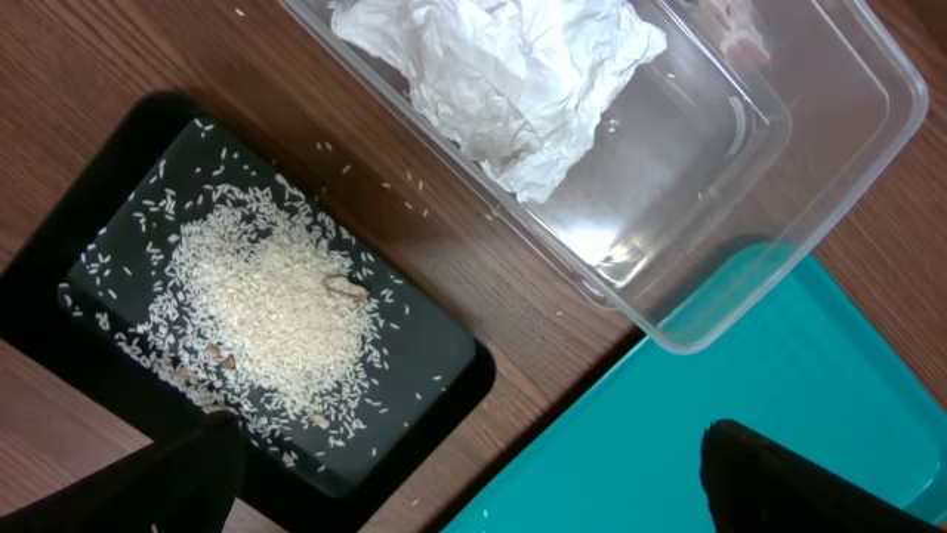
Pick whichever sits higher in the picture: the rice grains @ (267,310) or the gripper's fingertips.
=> the rice grains @ (267,310)
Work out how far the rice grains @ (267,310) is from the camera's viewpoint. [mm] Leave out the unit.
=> 333
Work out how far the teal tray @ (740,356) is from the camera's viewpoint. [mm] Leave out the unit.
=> 369
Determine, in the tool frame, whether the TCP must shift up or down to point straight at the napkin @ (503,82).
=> up
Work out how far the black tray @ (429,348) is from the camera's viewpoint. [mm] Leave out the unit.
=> 349
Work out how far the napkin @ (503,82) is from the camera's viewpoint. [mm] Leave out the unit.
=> 281
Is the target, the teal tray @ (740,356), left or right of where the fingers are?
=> right
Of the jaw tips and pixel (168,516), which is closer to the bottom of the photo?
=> pixel (168,516)
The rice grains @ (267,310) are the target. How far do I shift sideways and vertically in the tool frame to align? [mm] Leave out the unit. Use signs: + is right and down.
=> (-144, 101)
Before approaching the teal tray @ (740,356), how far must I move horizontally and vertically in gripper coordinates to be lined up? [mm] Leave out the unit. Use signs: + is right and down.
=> (205, 151)
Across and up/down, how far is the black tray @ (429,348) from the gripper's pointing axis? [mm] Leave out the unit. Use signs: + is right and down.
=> (-33, 134)
